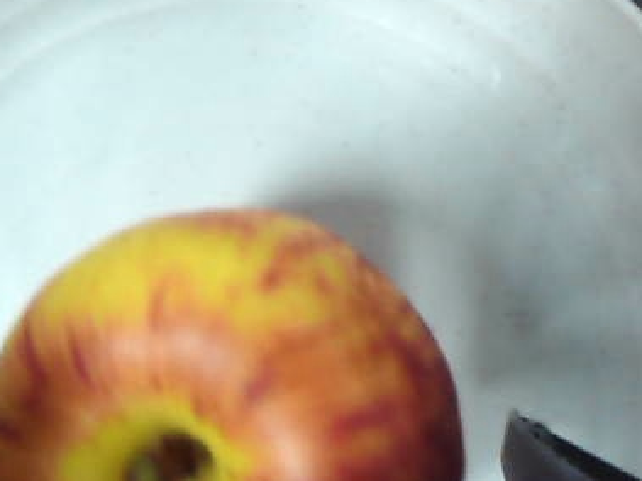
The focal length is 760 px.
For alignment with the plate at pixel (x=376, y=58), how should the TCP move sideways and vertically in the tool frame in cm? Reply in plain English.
Move 2.3cm right and 6.0cm up.

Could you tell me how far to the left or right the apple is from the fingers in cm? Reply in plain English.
About 0.5cm left.

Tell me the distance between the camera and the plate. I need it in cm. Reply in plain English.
Around 14.6cm.

